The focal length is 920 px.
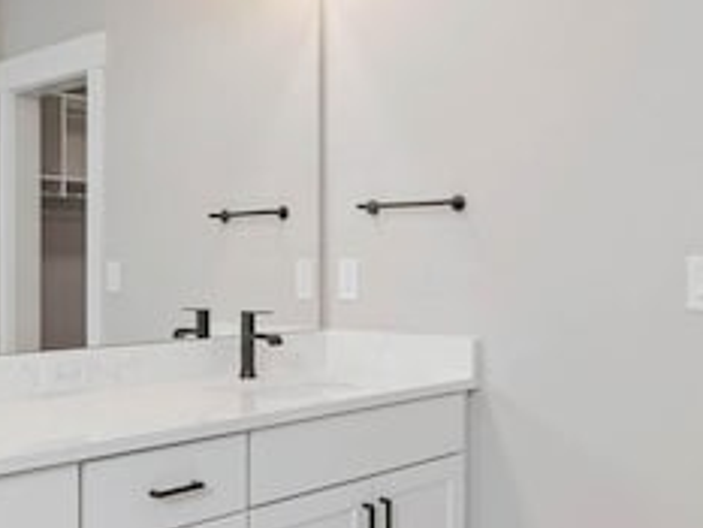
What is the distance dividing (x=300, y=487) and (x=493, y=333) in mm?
700

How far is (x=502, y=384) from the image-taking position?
93.3 inches

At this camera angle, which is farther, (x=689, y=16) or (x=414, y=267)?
(x=414, y=267)

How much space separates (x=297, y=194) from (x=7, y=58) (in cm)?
88

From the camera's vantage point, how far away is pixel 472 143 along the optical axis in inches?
94.3

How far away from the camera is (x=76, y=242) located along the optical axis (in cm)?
222

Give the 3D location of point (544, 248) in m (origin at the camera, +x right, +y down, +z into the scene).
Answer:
(0.48, -0.04, 2.27)

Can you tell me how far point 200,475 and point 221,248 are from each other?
878mm

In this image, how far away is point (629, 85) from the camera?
2.11 meters

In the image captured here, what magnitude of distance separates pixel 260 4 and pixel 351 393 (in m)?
1.16

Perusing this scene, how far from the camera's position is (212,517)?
1.79 m

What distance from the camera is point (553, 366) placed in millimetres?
2262

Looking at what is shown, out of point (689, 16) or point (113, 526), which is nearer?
point (113, 526)

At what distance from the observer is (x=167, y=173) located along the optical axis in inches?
95.1

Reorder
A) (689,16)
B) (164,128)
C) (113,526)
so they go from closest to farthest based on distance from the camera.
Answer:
(113,526), (689,16), (164,128)

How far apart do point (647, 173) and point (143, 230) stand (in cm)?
124

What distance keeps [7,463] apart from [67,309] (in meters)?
0.77

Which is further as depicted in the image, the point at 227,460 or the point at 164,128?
the point at 164,128

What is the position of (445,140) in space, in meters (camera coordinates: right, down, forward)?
(0.25, -0.33, 2.45)

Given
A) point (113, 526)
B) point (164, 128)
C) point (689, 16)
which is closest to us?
point (113, 526)

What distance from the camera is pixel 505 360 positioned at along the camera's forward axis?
2361mm

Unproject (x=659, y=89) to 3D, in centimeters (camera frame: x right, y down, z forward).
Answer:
(70, -40, 206)

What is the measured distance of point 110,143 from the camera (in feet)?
7.50
